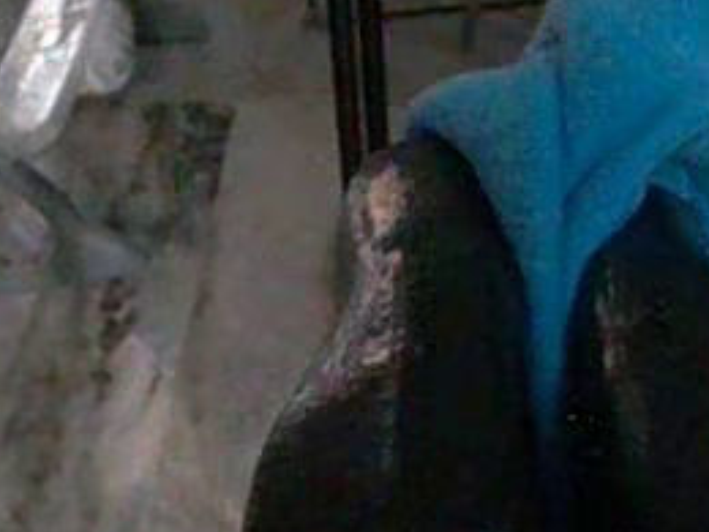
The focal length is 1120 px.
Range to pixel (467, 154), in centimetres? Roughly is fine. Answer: Roughly 8 cm.
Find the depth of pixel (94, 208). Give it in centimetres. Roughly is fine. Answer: Looks like 110 cm.
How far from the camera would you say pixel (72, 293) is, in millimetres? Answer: Maybe 1020 mm.
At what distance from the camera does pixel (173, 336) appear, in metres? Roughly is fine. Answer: It's about 0.99 m away.
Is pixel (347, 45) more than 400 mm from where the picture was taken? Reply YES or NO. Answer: YES
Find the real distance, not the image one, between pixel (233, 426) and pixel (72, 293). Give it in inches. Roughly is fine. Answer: Looks like 8 in.
